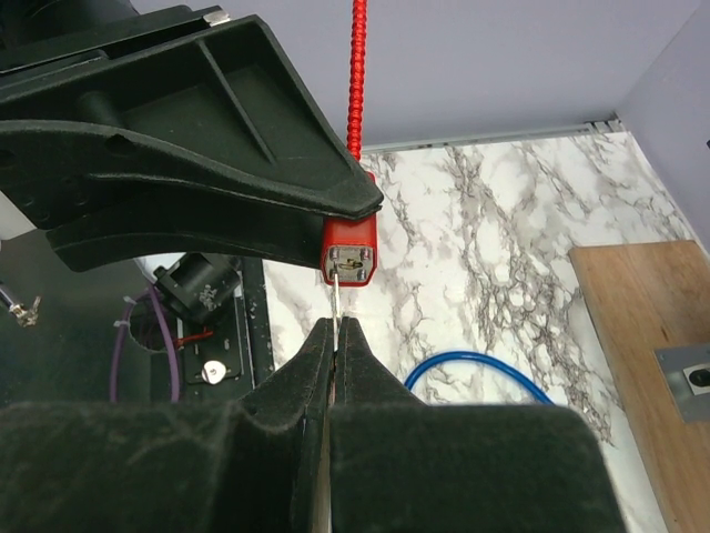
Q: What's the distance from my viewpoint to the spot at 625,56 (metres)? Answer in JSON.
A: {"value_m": 0.732}
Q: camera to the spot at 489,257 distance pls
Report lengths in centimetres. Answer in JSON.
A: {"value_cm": 67.1}
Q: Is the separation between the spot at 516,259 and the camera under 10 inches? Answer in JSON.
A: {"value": false}
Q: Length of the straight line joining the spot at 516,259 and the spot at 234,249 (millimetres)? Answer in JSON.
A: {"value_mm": 580}
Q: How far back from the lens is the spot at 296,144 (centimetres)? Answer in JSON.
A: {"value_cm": 14.7}
